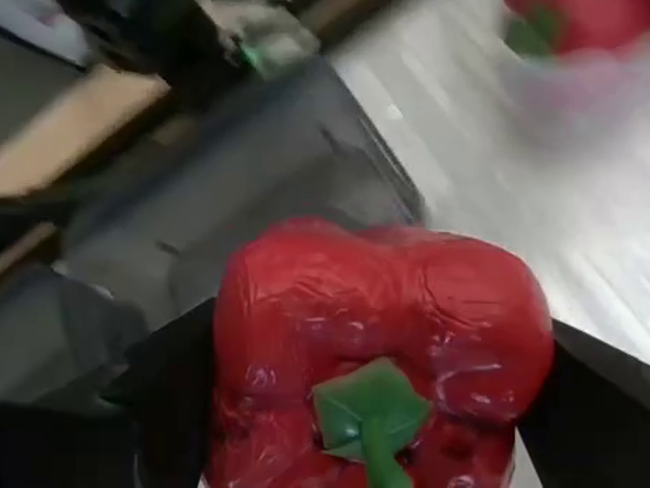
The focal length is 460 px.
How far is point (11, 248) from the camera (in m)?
0.42
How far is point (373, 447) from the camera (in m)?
0.07
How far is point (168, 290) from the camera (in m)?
0.34
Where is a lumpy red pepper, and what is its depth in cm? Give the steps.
Position in the image: (341, 298)
Endpoints: (217, 350), (547, 370)
Span in the image = √((547 − 217)² + (370 − 350)²) = 331 px
Actual span ≈ 5.5 cm
Distance = focal length × actual span ÷ span in the image = 460 × 5.5 ÷ 331 = 7.6 cm
